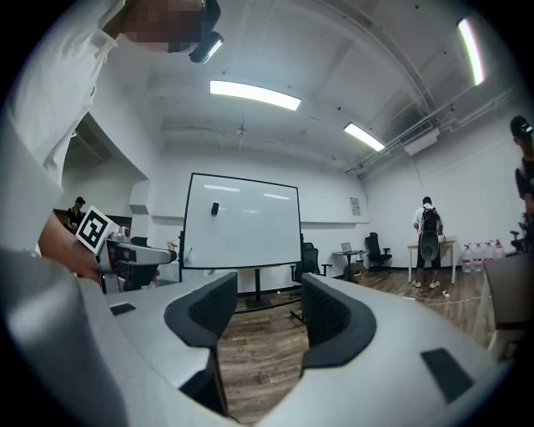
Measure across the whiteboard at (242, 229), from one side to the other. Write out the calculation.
Physical size ≈ 89.9 cm
Opposite edges: (242, 179), (242, 267)
Size in the image = 267 - 179 = 88 px
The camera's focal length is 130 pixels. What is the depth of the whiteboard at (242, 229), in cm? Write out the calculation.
Distance from the camera = focal length × physical size / size in the image = 130 × 89.9 / 88 = 132.8 cm
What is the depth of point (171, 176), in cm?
221.6
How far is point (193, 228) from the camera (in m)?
1.06
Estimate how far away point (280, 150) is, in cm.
288.7
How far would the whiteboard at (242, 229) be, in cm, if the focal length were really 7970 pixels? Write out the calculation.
Distance from the camera = focal length × physical size / size in the image = 7970 × 89.9 / 88 = 8142.1 cm
